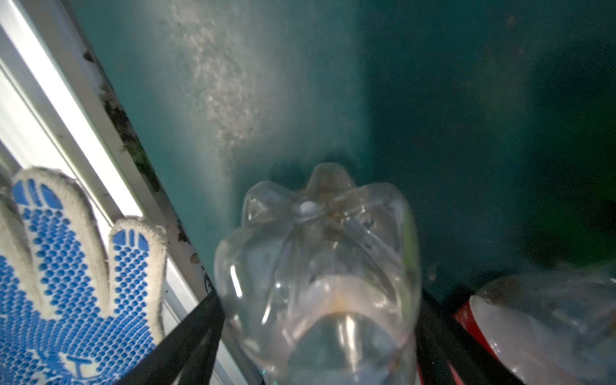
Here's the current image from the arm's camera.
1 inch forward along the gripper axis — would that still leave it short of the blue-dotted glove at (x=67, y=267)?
Nope

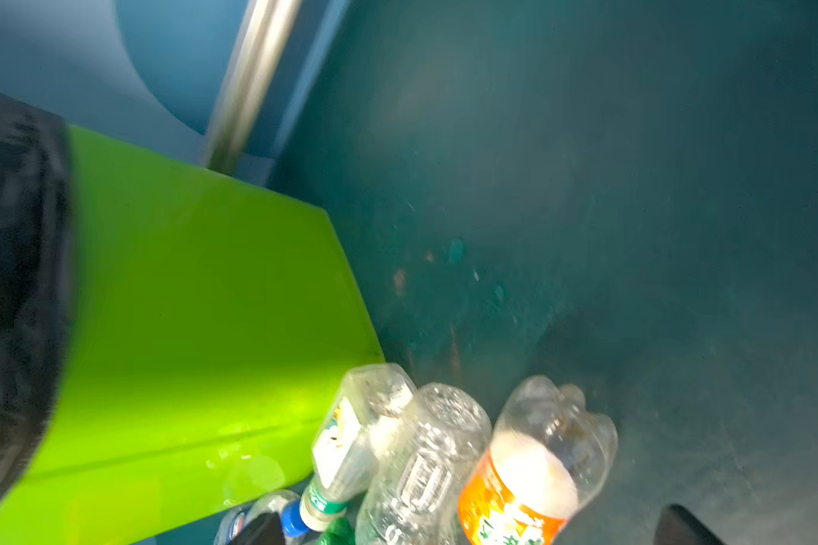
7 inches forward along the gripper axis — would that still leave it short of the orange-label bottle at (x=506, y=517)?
Nope

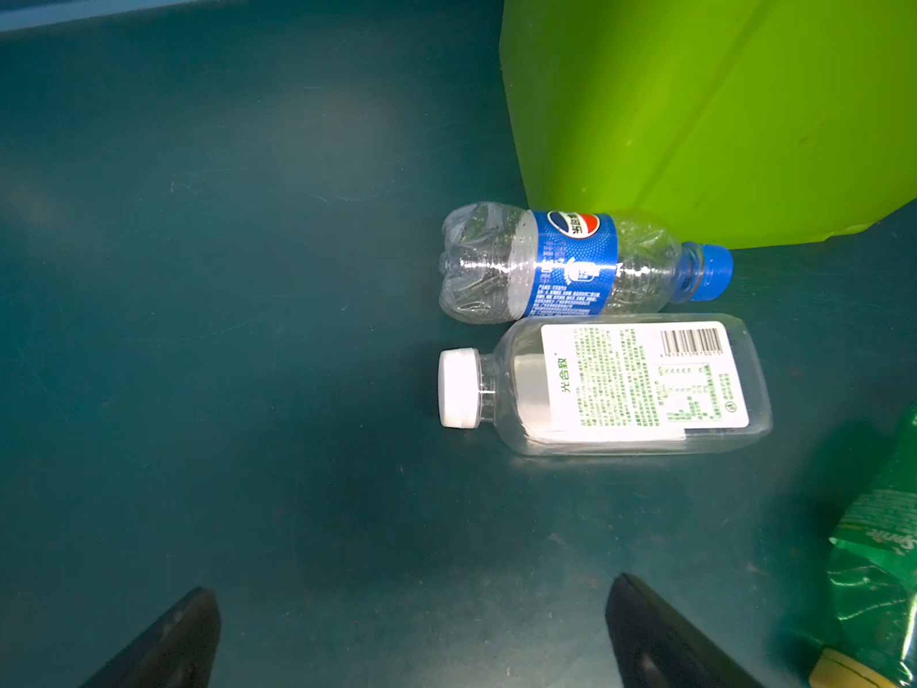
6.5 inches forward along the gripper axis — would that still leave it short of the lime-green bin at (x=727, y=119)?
Nope

